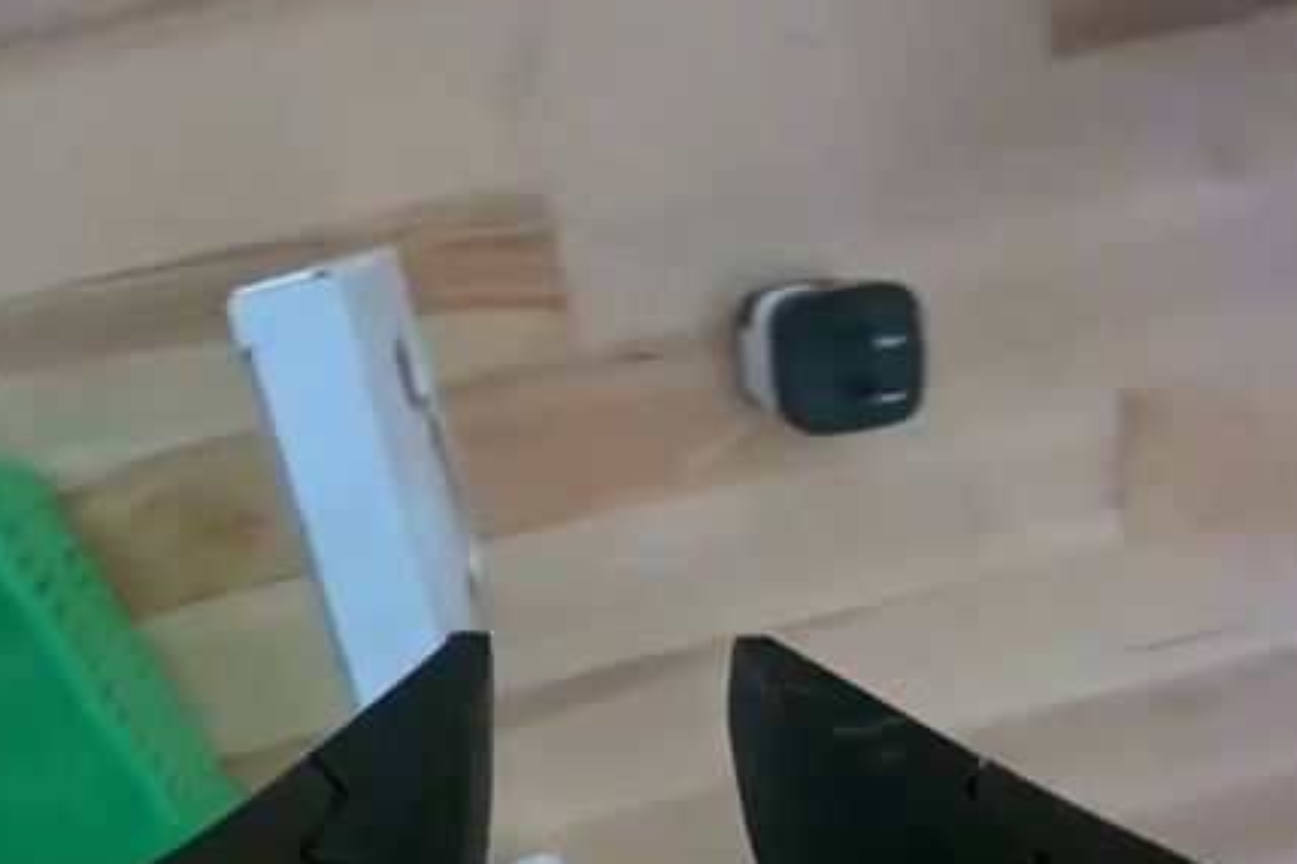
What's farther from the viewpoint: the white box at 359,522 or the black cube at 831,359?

The black cube.

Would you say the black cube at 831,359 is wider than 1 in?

Yes.

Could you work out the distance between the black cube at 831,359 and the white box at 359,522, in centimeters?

12.2 cm.

